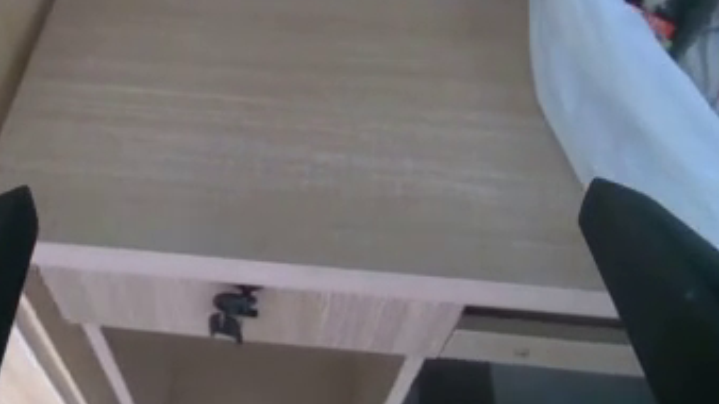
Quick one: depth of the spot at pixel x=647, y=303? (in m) approximately 0.118 m
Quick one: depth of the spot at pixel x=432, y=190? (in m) approximately 0.467 m
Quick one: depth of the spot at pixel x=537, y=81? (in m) approximately 0.511 m
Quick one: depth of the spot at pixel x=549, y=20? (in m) approximately 0.484 m
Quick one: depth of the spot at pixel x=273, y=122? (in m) approximately 0.483 m
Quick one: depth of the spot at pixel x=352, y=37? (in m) approximately 0.546 m
